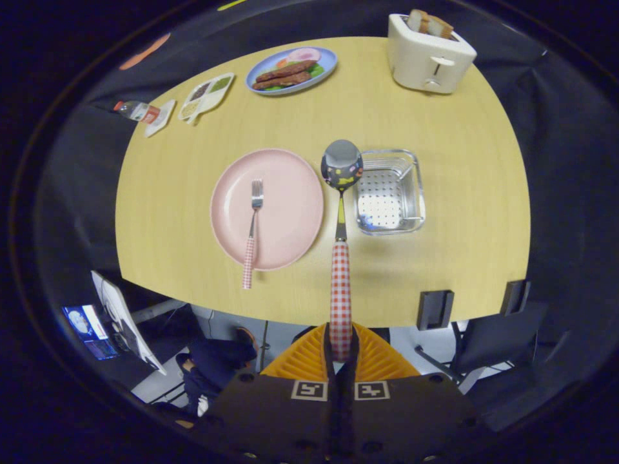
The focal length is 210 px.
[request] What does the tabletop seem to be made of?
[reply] Light-coloured wood or wood laminate
[request] Along the viewing direction, how far away is the surface at x=272, y=258?
[reply] 320 mm
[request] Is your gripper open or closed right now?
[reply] My gripper is closed around a checkered handle.
[request] Report the point-to-point distance between the tabletop seen at x=445, y=258 and the steel spoon seen at x=341, y=283.
[reply] 227 mm
[request] What's the depth of the steel spoon seen at x=341, y=283 in this frame?
[reply] 136 mm
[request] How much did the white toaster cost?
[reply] I can't tell the toaster's price from this photo.
[request] How far away does the surface at x=418, y=256 sit from the point where this was shot?
[reply] 278 mm
